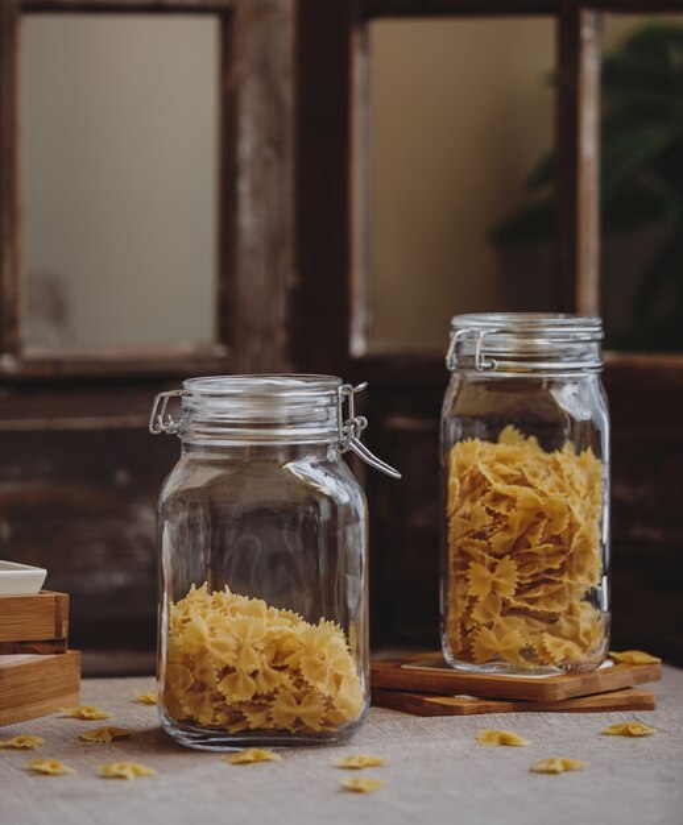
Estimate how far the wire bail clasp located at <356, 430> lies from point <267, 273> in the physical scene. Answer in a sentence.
Measured point to point, point <267, 273> and the wire bail clasp located at <356, 430> are 51.2 cm apart.
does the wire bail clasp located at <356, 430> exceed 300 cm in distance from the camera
No
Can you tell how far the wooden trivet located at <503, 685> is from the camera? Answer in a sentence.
The wooden trivet located at <503, 685> sits 124.0 cm from the camera.
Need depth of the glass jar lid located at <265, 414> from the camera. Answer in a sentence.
The glass jar lid located at <265, 414> lies at roughly 115.2 cm from the camera.
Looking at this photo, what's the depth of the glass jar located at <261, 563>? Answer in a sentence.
The estimated depth of the glass jar located at <261, 563> from the camera is 116.8 cm.
